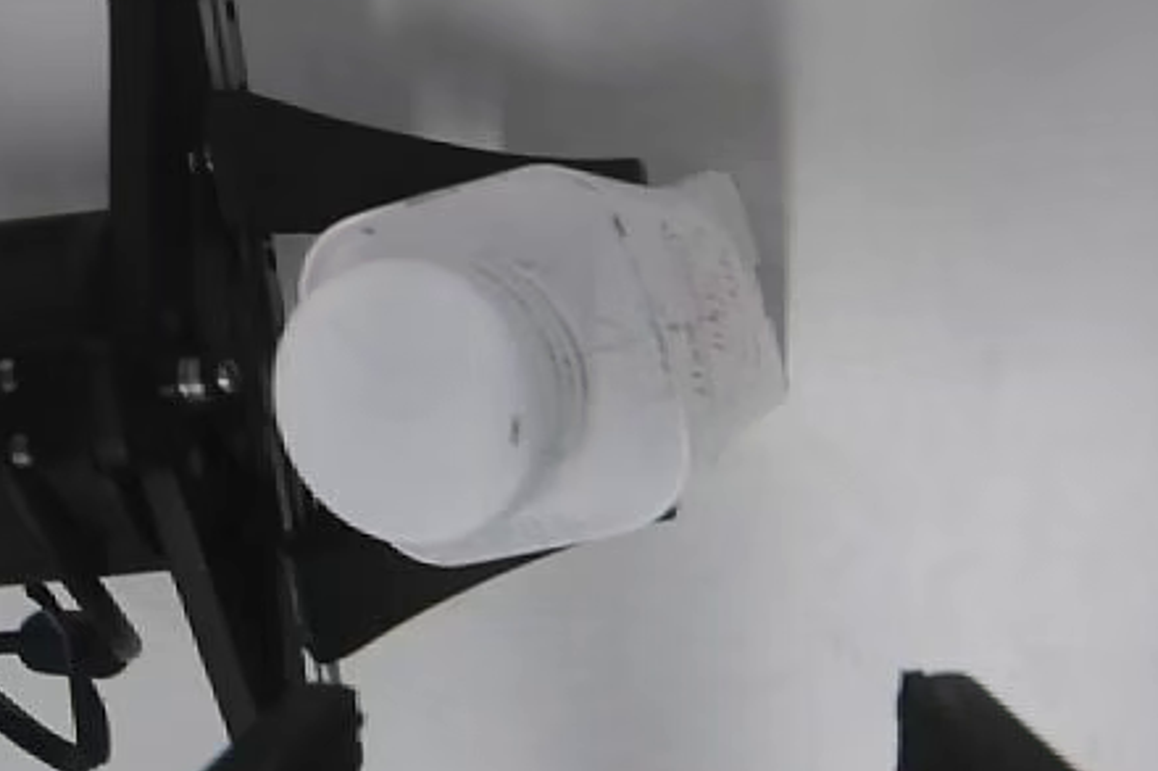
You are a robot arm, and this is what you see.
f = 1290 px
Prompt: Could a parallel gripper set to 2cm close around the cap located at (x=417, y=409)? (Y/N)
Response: N.

